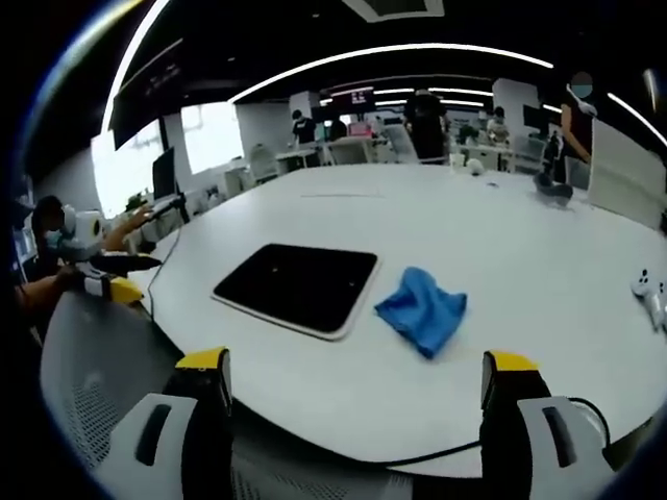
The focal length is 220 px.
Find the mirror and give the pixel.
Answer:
(297, 288)

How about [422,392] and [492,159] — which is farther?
[492,159]

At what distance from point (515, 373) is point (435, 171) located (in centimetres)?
95.4

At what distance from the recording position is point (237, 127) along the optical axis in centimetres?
447.8

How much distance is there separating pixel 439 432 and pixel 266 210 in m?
0.646

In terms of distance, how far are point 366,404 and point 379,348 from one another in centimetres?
5.8

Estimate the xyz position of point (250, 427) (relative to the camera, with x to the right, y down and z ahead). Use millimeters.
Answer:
(-79, 143, 127)

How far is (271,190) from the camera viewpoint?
35.35 inches

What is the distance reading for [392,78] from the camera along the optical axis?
418.4cm

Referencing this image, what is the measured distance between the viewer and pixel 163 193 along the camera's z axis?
64.3cm

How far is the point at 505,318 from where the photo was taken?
0.610 feet

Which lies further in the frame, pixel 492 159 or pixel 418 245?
pixel 492 159

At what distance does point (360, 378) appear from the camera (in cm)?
16.5

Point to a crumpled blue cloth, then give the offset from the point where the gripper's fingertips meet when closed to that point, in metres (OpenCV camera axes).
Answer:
(422, 309), offset (0.063, -0.002, 0.071)

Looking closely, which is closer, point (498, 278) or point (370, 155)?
point (498, 278)

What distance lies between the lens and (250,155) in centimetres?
312.3

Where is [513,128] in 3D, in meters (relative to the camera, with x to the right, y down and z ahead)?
(3.648, -2.754, 3.157)

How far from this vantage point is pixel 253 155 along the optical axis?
3156mm

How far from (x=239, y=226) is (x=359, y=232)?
33.7 cm
